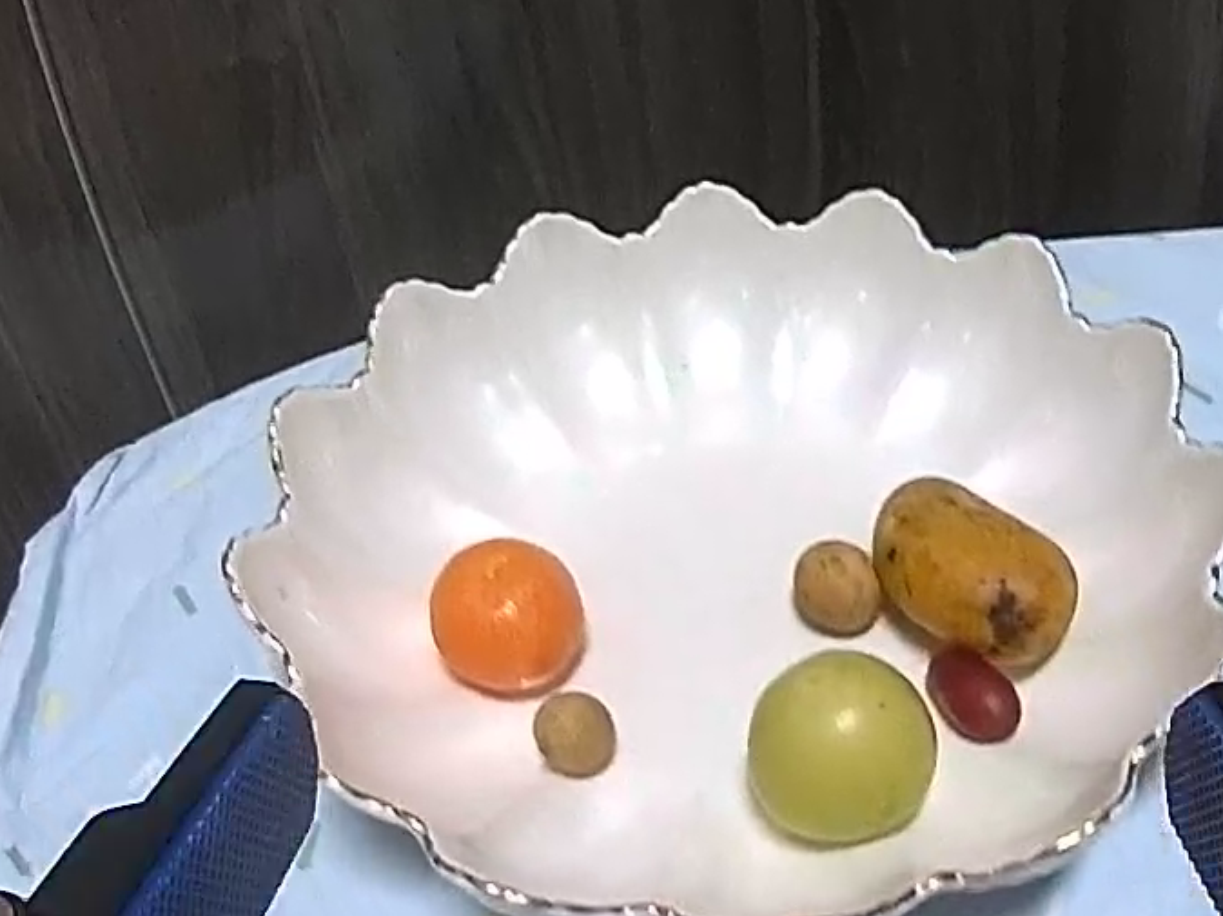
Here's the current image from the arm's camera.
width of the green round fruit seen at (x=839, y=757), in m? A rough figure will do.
Just about 0.05 metres.

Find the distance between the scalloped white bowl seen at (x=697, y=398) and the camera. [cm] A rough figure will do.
About 41 centimetres.

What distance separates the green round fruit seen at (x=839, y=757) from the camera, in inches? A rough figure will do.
10 inches or so.

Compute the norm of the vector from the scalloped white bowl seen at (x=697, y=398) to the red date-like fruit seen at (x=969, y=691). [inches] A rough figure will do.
Best guess: 6 inches.

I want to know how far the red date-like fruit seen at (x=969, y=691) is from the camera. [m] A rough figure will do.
Somewhere near 0.29 metres.

